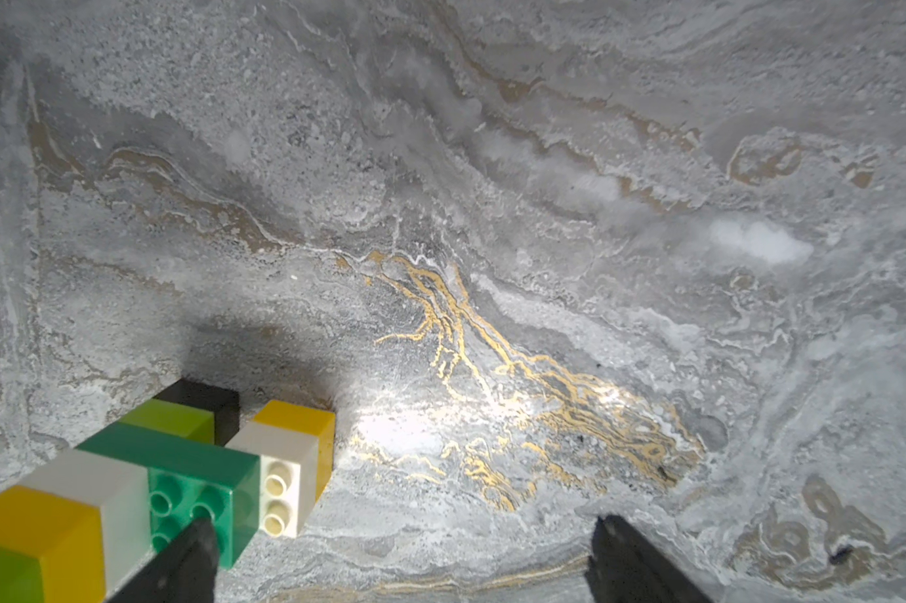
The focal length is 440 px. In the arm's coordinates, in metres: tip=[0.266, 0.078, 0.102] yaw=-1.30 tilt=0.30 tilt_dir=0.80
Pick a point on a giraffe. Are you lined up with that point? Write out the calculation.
Giraffe: pixel (72, 520)
Spot straight below the gripper: (448, 370)
Offset right in the image ≈ -0.109 m
Offset up in the image ≈ -0.023 m
Image right, in the arm's axes = (cos(yaw), sin(yaw)) = (cos(-1.30), sin(-1.30)) = (0.267, -0.964)
Image up, in the arm's axes = (-sin(yaw), cos(yaw)) = (0.964, 0.267)
Move = offset right × image right + offset up × image up = -0.109 × (0.267, -0.964) + (-0.023) × (0.964, 0.267) = (-0.051, 0.099) m
New position = tip + move = (0.266, 0.078) + (-0.051, 0.099) = (0.215, 0.177) m
Distance to move = √((-0.051)² + 0.099²) = 0.111 m
Lined up (within 0.02 m)? 0.111 ≥ 0.02, so no
